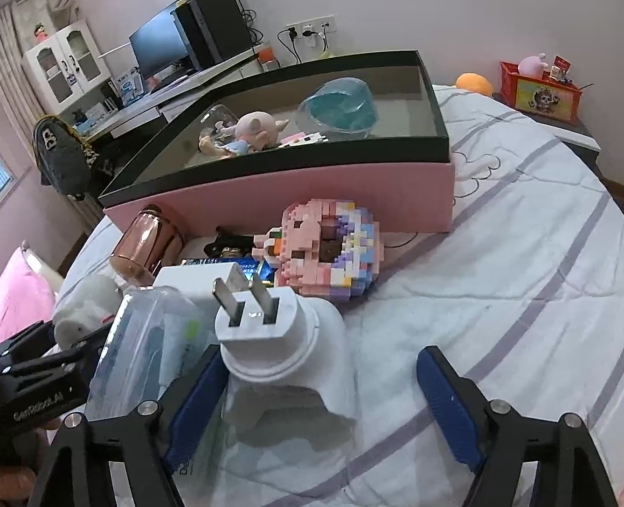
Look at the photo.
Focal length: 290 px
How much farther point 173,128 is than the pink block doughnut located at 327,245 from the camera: 0.150 m.
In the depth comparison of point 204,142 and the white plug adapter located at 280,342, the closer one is the white plug adapter located at 280,342.
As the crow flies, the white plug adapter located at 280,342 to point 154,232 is 0.146 m.
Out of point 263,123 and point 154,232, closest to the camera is point 154,232.
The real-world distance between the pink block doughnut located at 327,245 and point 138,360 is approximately 0.101 m.
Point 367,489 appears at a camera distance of 0.080 m.
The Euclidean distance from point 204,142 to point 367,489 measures 0.250 m.
